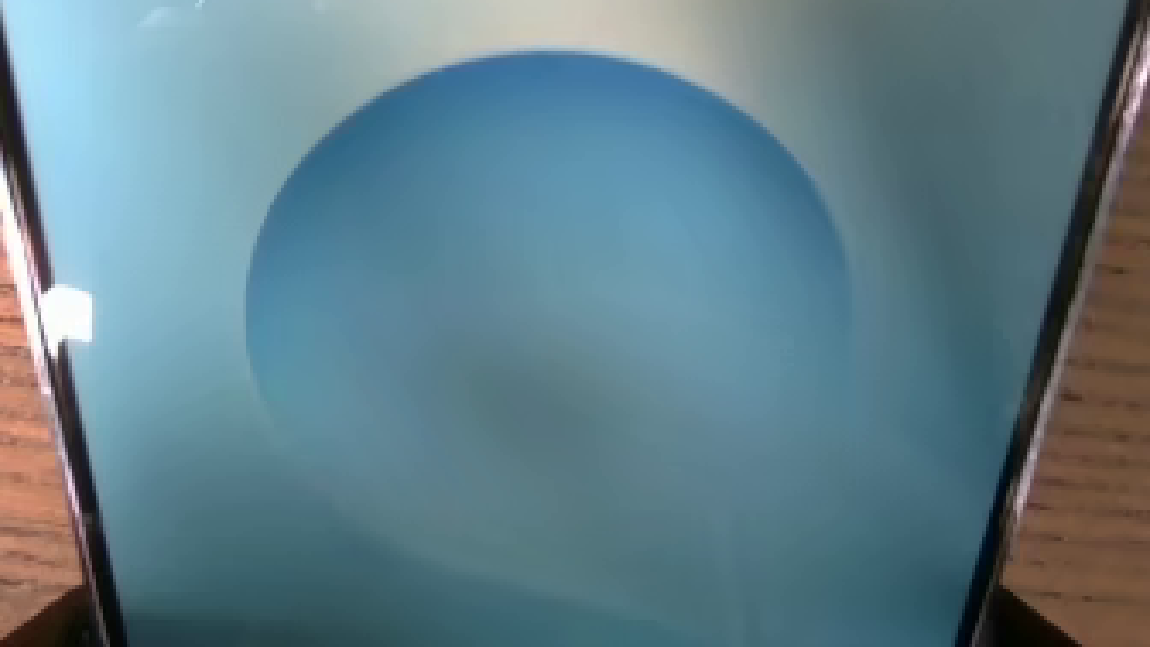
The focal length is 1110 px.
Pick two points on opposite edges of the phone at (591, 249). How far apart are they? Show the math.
True size: about 6.9 cm
Edge pixels: (11, 249), (1086, 249)
Size in the image = 1086 - 11 = 1075 px
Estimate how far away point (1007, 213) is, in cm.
7.0
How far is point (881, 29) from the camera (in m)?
0.065
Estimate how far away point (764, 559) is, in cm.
8.1
